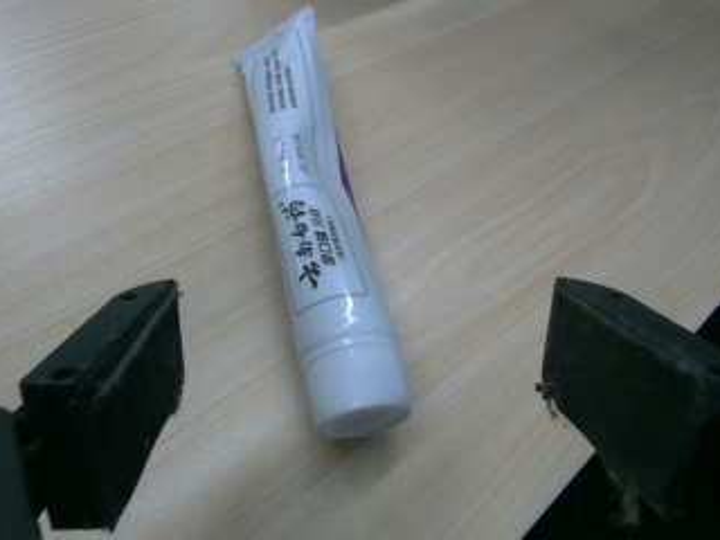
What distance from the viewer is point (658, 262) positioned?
8.07 inches

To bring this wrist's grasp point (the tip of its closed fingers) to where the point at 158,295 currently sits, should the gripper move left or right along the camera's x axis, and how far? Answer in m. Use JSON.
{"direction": "left", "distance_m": 0.039}

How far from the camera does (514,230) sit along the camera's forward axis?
0.667 feet

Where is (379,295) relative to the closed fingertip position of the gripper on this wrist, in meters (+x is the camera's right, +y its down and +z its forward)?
(0.004, 0.000, 0.030)

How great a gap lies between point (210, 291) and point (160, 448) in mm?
54

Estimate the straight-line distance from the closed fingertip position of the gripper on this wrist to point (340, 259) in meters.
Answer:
0.033

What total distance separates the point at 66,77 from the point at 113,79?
2.1 centimetres

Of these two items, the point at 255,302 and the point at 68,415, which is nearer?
the point at 68,415

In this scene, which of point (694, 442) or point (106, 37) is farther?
point (106, 37)

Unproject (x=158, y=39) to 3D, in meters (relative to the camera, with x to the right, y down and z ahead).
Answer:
(-0.106, -0.121, 0.248)

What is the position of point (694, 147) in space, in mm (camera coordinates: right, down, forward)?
(168, -62, 257)

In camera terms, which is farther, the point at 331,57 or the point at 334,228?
the point at 331,57

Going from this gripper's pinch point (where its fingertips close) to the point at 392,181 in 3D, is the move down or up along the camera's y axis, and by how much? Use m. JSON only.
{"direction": "up", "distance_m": 0.045}

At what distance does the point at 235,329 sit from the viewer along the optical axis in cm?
15.8

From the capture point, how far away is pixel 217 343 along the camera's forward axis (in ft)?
0.504

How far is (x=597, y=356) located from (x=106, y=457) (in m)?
0.077

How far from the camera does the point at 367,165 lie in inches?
8.41

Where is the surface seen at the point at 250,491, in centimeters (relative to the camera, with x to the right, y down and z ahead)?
(-3.0, 6.0, 13.0)

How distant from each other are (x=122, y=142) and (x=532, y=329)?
17.9 cm

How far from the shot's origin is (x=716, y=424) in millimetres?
65

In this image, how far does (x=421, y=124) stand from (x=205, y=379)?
0.513ft

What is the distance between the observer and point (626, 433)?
0.078 m

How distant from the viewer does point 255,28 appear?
0.879 ft

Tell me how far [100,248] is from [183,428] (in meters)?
0.074

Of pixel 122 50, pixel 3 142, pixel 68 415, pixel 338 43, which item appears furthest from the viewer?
pixel 338 43

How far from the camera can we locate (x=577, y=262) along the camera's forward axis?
0.650ft

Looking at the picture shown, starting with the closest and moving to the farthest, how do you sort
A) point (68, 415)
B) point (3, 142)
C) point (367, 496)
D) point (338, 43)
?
point (68, 415) → point (367, 496) → point (3, 142) → point (338, 43)
